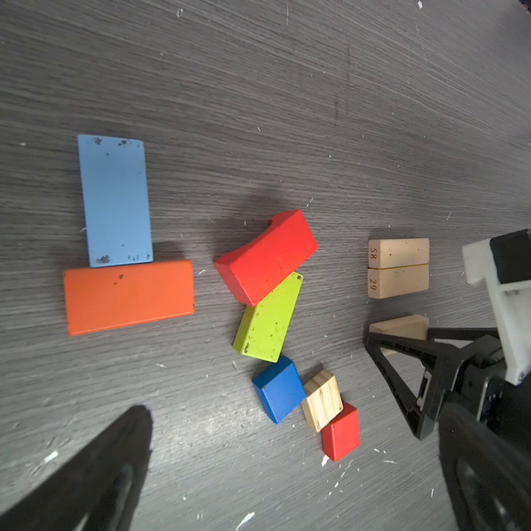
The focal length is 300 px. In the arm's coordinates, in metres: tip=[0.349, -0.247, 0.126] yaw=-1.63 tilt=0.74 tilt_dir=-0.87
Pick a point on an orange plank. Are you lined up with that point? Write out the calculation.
Orange plank: at (122, 295)
Where the gripper would land if lowered vertically: (189, 343)
Error right in the image ≈ -0.038 m
Error up in the image ≈ 0.031 m
Image right, in the arm's axes = (cos(yaw), sin(yaw)) = (cos(-1.63), sin(-1.63)) = (-0.059, -0.998)
Image up, in the arm's axes = (-sin(yaw), cos(yaw)) = (0.998, -0.059)
Move = error right × image right + error up × image up = -0.038 × (-0.059, -0.998) + 0.031 × (0.998, -0.059) = (0.033, 0.036) m
New position = tip + move = (0.349, -0.247) + (0.033, 0.036) = (0.382, -0.211) m
Length of the move = √(0.033² + 0.036²) = 0.049 m
Lined up (within 0.02 m)? 0.049 ≥ 0.02, so no
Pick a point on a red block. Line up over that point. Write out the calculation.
Red block: at (255, 268)
Where the gripper would land if lowered vertically: (189, 343)
Error right in the image ≈ 0.030 m
Error up in the image ≈ 0.044 m
Image right, in the arm's axes = (cos(yaw), sin(yaw)) = (cos(-1.63), sin(-1.63)) = (-0.059, -0.998)
Image up, in the arm's axes = (-sin(yaw), cos(yaw)) = (0.998, -0.059)
Move = error right × image right + error up × image up = 0.030 × (-0.059, -0.998) + 0.044 × (0.998, -0.059) = (0.042, -0.033) m
New position = tip + move = (0.349, -0.247) + (0.042, -0.033) = (0.391, -0.280) m
Length of the move = √(0.042² + (-0.033)²) = 0.053 m
Lined up before moving (within 0.02 m)? 0.053 ≥ 0.02, so no
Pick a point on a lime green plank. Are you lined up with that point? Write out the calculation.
Lime green plank: at (264, 323)
Where the gripper would land if lowered vertically: (189, 343)
Error right in the image ≈ 0.046 m
Error up in the image ≈ 0.009 m
Image right, in the arm's axes = (cos(yaw), sin(yaw)) = (cos(-1.63), sin(-1.63)) = (-0.059, -0.998)
Image up, in the arm's axes = (-sin(yaw), cos(yaw)) = (0.998, -0.059)
Move = error right × image right + error up × image up = 0.046 × (-0.059, -0.998) + 0.009 × (0.998, -0.059) = (0.006, -0.046) m
New position = tip + move = (0.349, -0.247) + (0.006, -0.046) = (0.355, -0.293) m
Length of the move = √(0.006² + (-0.046)²) = 0.046 m
Lined up (within 0.02 m)? 0.046 ≥ 0.02, so no
